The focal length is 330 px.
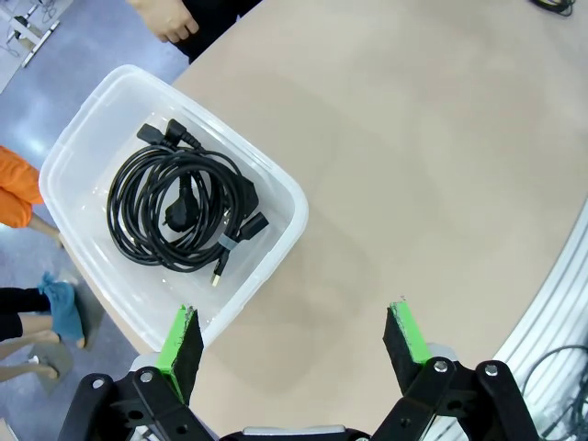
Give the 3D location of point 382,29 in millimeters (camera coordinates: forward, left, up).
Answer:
(432, -135, 298)

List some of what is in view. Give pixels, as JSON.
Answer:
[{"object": "cables", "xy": [179, 216]}, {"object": "clear bin", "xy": [286, 197]}]

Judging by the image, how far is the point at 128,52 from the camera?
166.8 cm

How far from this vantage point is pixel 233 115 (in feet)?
1.459

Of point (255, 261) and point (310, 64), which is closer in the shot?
point (255, 261)

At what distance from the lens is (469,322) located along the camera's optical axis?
0.348 m

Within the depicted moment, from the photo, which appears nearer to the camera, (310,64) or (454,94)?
(454,94)

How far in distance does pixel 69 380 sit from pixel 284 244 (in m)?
1.834

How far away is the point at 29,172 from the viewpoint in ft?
3.659

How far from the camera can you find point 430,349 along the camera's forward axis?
103 mm

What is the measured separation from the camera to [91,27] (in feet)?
5.963

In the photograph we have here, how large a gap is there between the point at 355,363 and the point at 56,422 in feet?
6.723

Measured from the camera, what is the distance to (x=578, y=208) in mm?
341

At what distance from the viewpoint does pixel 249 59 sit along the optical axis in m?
0.459

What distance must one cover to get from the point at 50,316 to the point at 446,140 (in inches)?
67.47

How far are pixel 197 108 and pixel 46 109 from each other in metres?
2.243

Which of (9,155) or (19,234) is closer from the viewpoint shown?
(9,155)

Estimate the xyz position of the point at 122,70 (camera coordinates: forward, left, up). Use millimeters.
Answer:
(358, 220, 201)
